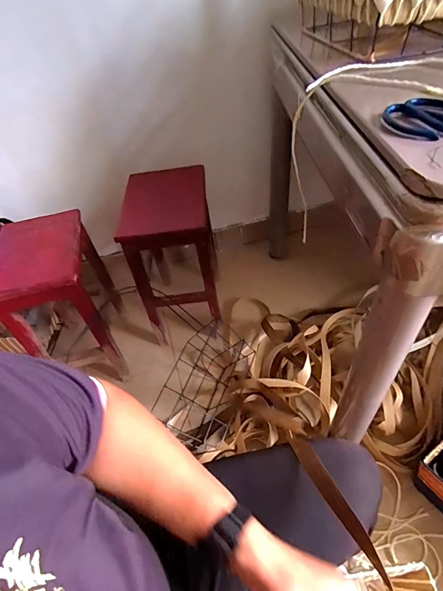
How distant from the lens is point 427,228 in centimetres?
35.0

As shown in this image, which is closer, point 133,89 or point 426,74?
point 426,74

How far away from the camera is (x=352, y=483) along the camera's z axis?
0.46m

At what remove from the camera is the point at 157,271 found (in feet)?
4.59

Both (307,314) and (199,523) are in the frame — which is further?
(307,314)

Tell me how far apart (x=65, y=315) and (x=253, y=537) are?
1.22 metres

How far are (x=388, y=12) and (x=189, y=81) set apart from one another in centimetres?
76.5

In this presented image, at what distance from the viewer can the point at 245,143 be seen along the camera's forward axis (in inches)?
53.22

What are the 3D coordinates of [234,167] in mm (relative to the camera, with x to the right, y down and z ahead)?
(51, -507, 1413)

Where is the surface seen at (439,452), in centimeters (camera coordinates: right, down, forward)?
(51.9, 37.4, 81.1)

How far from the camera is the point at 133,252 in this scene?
36.10 inches

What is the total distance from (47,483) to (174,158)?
126.7 cm

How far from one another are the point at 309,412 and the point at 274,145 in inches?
38.51

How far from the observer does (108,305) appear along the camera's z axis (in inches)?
50.46

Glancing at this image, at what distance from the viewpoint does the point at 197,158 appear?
1.35 metres

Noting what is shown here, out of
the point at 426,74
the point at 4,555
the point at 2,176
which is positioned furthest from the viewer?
the point at 2,176

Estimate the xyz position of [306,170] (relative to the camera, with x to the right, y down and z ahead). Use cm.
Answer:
(31.6, -46.5, 132.6)

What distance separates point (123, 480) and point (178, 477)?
5.7 cm

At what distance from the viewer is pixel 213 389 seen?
1.07 m

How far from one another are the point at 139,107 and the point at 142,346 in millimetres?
782

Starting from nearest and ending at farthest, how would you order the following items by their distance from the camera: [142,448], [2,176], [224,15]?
[142,448] → [224,15] → [2,176]

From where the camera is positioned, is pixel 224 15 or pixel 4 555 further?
pixel 224 15

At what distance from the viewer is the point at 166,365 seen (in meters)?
1.18
